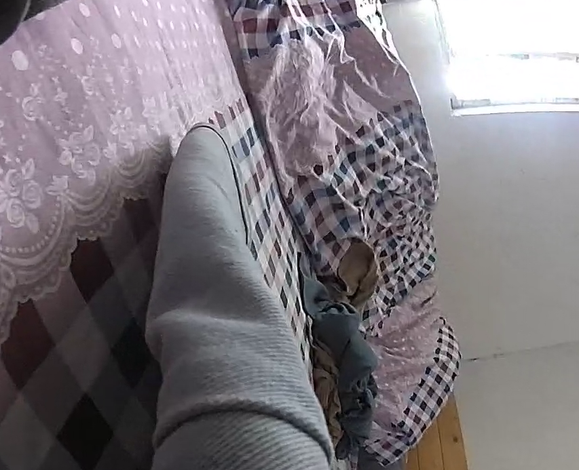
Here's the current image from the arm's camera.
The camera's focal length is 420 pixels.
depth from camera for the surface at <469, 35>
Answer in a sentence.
From the viewpoint of this photo, the surface at <469, 35> is 4.2 feet away.
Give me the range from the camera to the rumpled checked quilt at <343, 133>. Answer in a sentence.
In camera coordinates, the rumpled checked quilt at <343, 133> has a depth of 2.7 feet.
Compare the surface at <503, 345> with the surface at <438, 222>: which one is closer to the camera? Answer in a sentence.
Of the surface at <503, 345> and the surface at <438, 222>, the camera is closer to the surface at <438, 222>.
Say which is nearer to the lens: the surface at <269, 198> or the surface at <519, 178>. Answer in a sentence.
Between the surface at <519, 178> and the surface at <269, 198>, the nearer to the camera turns out to be the surface at <269, 198>.
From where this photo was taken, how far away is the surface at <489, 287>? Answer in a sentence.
In camera coordinates, the surface at <489, 287> has a depth of 5.4 feet.
